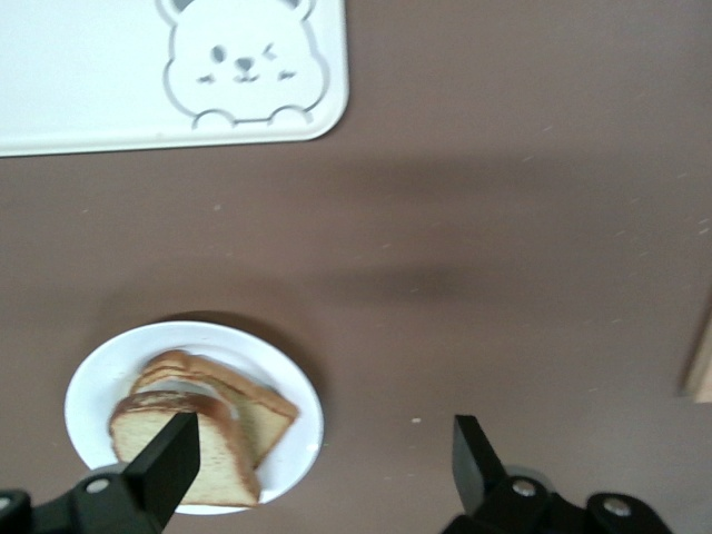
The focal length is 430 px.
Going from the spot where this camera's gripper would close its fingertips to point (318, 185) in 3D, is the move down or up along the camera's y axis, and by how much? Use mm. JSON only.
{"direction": "up", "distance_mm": 127}

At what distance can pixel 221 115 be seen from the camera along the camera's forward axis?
0.317 meters

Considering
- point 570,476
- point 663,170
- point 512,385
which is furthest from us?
point 570,476

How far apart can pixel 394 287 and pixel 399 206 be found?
7.5cm

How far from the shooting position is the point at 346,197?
13.88 inches

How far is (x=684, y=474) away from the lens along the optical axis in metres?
0.510

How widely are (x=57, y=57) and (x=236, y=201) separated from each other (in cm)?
15.3

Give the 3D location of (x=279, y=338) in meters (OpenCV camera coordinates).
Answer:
(-0.073, 0.065, 0.400)

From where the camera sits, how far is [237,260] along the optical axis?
0.367 metres

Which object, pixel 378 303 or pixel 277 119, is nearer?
pixel 277 119

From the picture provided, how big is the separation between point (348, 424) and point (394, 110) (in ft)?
1.008

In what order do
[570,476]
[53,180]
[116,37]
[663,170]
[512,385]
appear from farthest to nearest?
[570,476] > [512,385] > [663,170] > [53,180] > [116,37]

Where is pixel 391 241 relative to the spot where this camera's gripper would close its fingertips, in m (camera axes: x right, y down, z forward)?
(0.039, -0.083, 0.206)

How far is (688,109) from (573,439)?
34.6cm

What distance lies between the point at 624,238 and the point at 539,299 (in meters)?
0.092

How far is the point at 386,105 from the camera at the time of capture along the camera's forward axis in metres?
0.327

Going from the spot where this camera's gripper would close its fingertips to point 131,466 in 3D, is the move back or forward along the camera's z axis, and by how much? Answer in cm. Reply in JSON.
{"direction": "back", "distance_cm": 4.9}

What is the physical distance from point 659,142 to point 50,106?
1.556 ft

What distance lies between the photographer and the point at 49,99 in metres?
0.306

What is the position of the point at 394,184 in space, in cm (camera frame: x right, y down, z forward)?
(2.9, -6.9, 35.1)

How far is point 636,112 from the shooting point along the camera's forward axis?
343 mm

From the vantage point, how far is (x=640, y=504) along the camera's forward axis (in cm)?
9.5

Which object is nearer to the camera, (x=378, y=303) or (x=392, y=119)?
(x=392, y=119)

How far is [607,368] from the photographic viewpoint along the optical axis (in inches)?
17.36

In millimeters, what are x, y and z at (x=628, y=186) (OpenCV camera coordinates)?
(231, -71, 366)

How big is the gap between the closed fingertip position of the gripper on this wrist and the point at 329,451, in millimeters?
323
